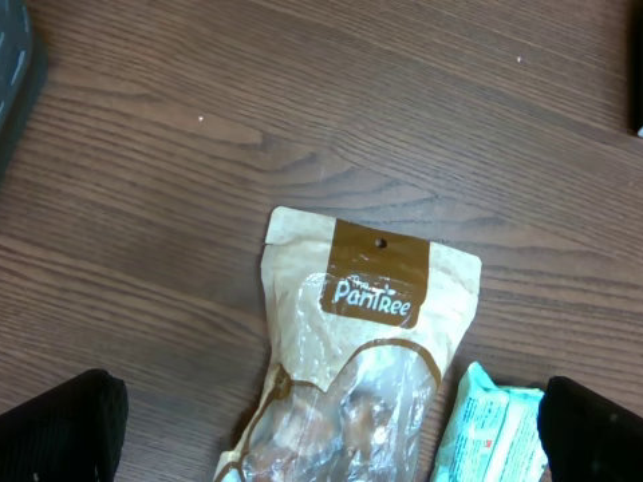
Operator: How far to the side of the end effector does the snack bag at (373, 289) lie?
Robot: 1.2 inches to the right
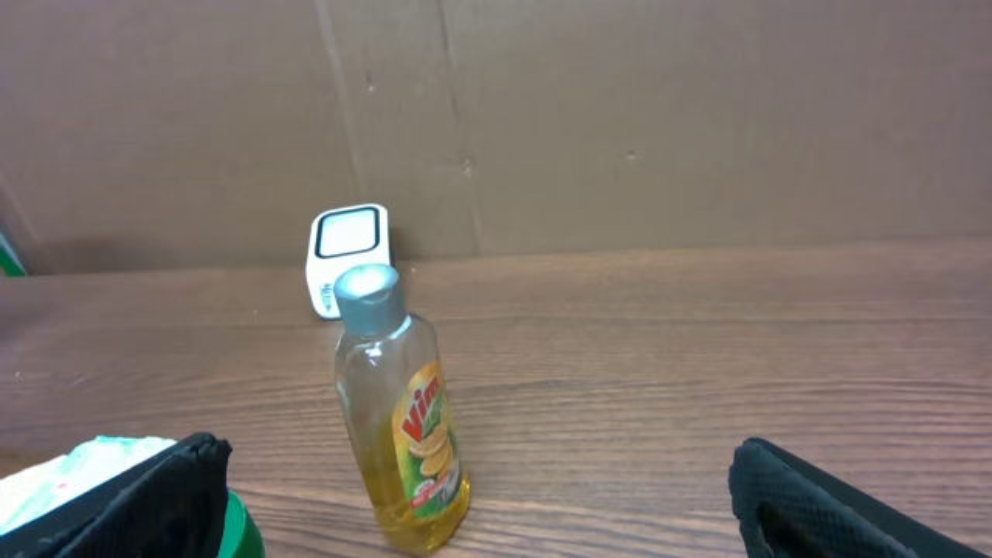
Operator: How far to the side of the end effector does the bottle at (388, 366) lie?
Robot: 2.0 inches to the left
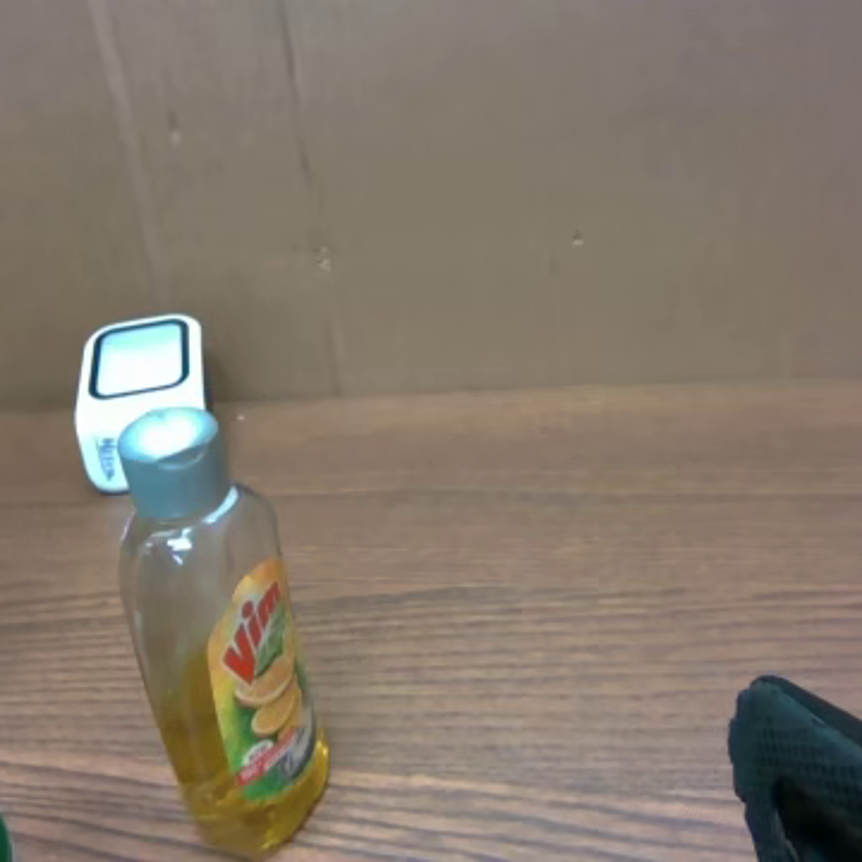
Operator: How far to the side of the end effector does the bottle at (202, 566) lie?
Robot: 2.0 inches to the left
